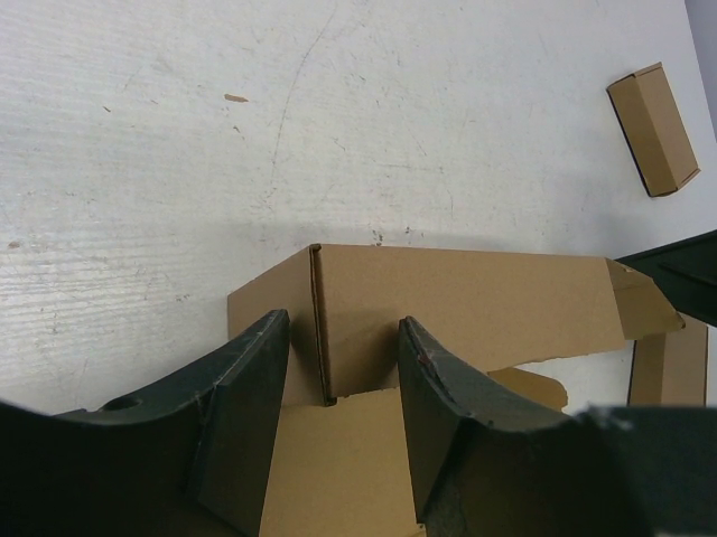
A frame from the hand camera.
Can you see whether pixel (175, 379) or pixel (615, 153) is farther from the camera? Pixel (615, 153).
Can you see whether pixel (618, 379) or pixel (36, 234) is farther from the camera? Pixel (618, 379).
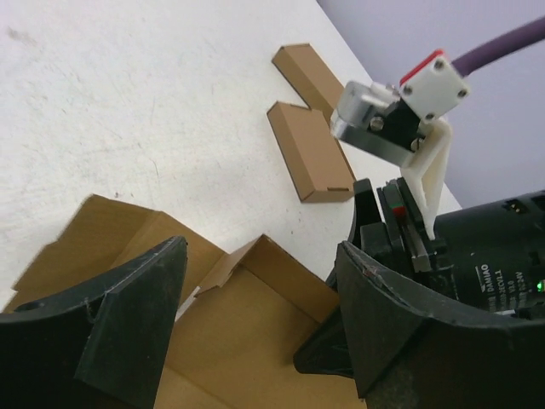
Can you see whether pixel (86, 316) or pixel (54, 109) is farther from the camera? Pixel (54, 109).
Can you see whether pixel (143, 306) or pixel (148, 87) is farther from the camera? Pixel (148, 87).
